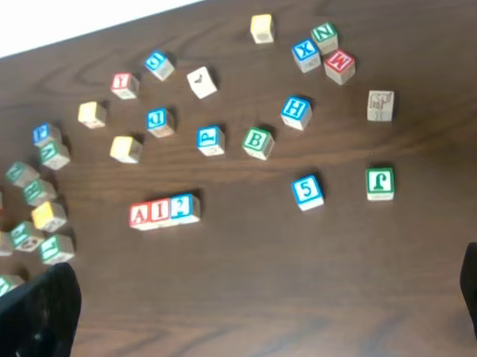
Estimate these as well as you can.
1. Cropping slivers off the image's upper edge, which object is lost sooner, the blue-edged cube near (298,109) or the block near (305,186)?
The blue-edged cube
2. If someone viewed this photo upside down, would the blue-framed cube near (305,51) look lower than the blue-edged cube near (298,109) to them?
Yes
